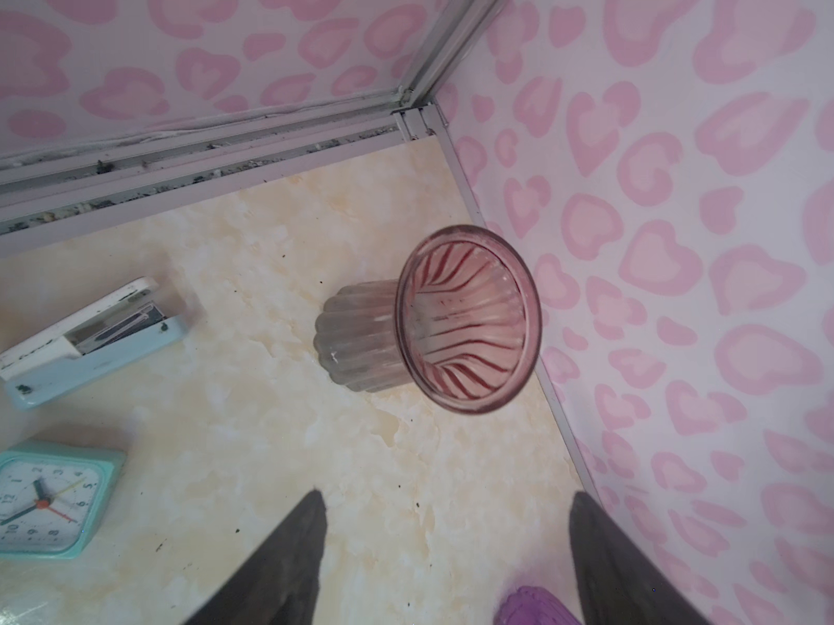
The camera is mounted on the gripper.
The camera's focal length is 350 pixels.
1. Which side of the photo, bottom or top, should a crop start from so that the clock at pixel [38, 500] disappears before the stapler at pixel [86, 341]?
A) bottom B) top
A)
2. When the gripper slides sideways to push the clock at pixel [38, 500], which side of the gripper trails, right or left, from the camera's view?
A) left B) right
B)
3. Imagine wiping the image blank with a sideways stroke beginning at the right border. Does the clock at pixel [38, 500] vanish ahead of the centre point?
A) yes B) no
B)
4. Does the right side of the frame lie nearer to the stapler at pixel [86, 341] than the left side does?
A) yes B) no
B)
